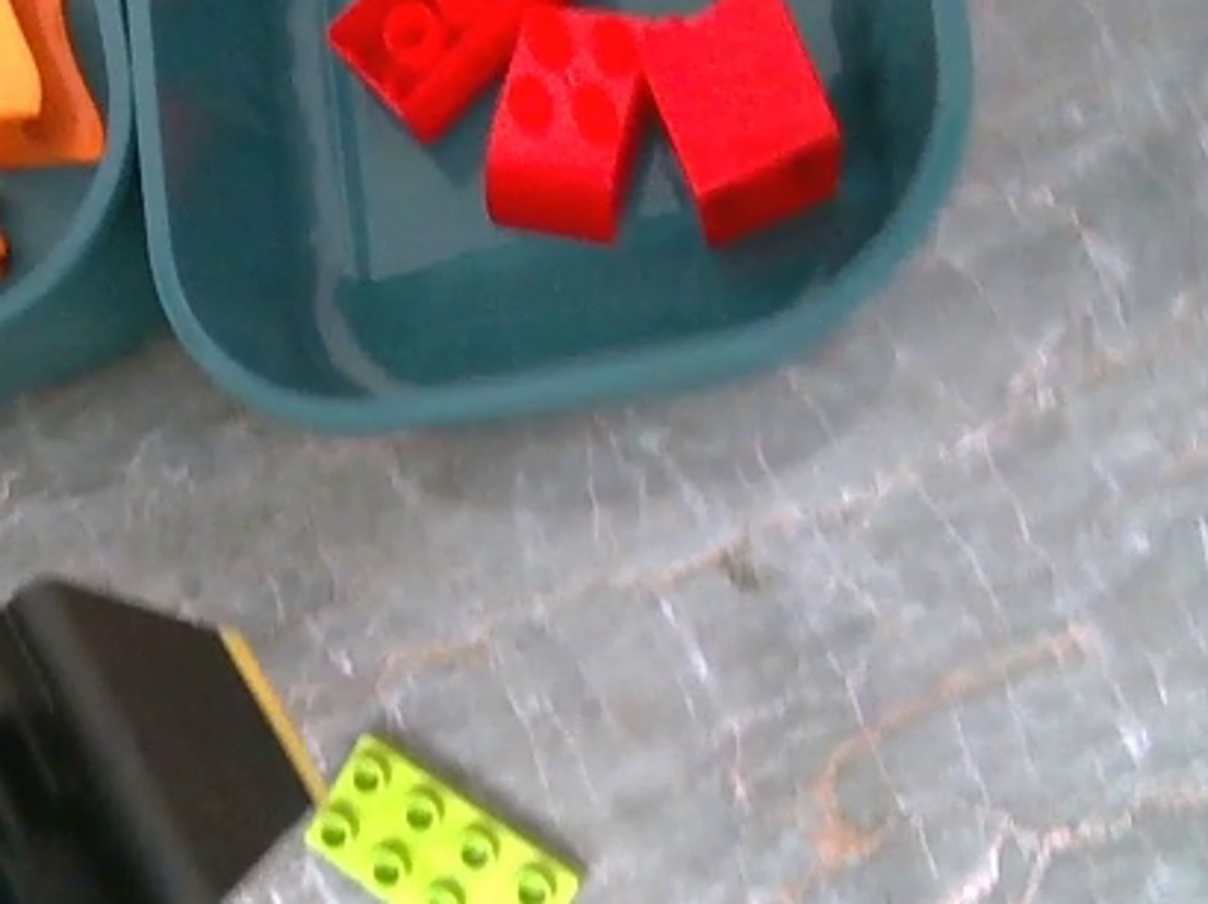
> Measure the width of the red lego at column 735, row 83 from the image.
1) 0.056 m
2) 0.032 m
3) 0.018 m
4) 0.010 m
2
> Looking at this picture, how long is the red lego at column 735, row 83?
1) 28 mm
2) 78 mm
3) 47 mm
3
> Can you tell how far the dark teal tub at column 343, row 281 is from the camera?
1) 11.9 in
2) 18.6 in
1
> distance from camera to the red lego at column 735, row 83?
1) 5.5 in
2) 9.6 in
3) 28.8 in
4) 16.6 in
2
